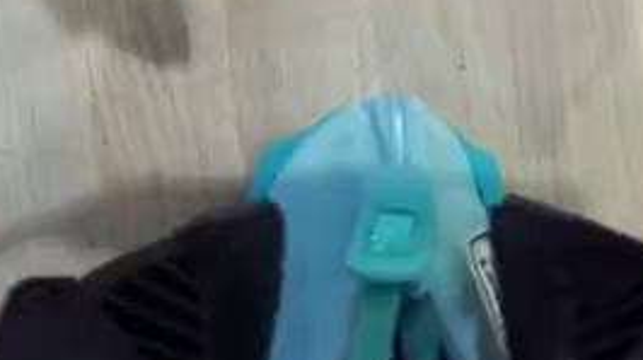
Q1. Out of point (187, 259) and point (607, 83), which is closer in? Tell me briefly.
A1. Point (187, 259), by the look of it.

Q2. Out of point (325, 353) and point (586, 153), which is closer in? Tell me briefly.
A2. Point (325, 353), by the look of it.

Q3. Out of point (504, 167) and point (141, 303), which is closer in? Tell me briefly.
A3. Point (141, 303), by the look of it.

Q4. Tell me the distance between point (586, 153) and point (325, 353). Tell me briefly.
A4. 5.6 inches

